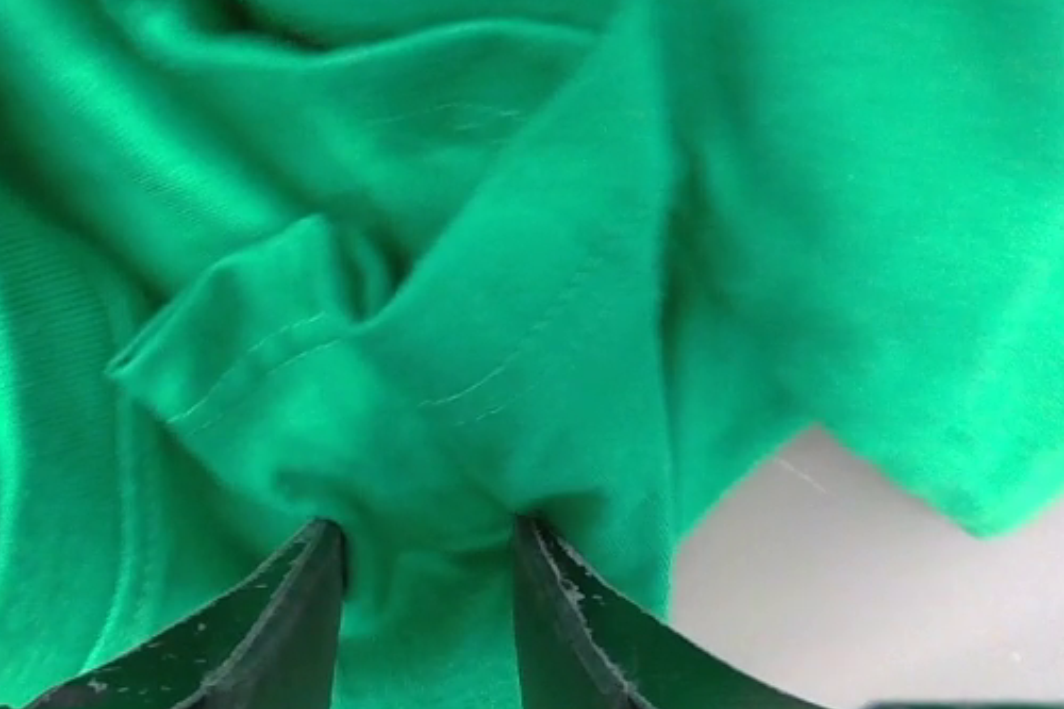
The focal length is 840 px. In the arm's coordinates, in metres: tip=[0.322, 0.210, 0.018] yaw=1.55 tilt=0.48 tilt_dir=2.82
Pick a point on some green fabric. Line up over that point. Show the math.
Green fabric: pixel (198, 226)
Going straight down, the gripper lands at: (425, 533)
Error right in the picture: about -0.035 m
Error up in the picture: about 0.054 m
Picture right, in the arm's axes = (cos(yaw), sin(yaw)) = (cos(1.55), sin(1.55)) = (0.021, 1.000)
Picture up, in the arm's axes = (-sin(yaw), cos(yaw)) = (-1.000, 0.021)
Move = error right * picture right + error up * picture up = -0.035 * (0.021, 1.000) + 0.054 * (-1.000, 0.021) = (-0.055, -0.034) m
Target = tip + move = (0.322, 0.210) + (-0.055, -0.034) = (0.267, 0.176) m
Distance to move = sqrt((-0.055)^2 + (-0.034)^2) = 0.065 m
Lined up to begin with (within 0.02 m)? 0.065 >= 0.02, so no
